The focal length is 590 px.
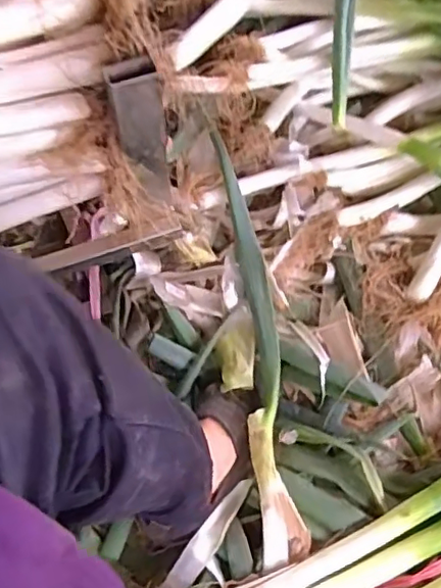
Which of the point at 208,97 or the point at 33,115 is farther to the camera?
the point at 208,97

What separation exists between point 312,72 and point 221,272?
30.1 cm

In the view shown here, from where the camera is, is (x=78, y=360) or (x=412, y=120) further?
(x=412, y=120)

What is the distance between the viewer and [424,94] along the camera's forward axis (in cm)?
82.5

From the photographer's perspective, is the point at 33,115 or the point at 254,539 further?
the point at 254,539

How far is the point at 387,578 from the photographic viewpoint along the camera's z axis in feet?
1.91

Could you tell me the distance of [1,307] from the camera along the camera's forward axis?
26.4cm

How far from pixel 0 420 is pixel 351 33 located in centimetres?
75.2

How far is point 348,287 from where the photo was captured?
750 millimetres

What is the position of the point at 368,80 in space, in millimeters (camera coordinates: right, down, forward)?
(209, -299, 859)

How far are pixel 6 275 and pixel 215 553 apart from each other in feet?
1.42

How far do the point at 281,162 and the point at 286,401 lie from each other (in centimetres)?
33.6

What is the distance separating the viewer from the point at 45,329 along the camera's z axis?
0.28 meters

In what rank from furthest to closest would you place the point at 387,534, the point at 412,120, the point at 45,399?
the point at 412,120 > the point at 387,534 > the point at 45,399

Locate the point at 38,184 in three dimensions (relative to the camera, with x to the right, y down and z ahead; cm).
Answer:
(-16.4, -9.8, 56.3)

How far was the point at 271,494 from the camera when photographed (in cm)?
61.4

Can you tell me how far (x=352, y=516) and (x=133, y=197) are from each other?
1.304ft

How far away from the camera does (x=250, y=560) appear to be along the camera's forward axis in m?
0.59

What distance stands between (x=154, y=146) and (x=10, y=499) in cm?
36.3

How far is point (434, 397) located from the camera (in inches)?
27.46

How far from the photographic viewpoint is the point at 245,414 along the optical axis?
2.146ft

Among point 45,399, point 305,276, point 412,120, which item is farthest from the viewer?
point 412,120

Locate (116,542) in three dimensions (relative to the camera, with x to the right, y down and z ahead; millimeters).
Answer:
(-112, 270, 628)
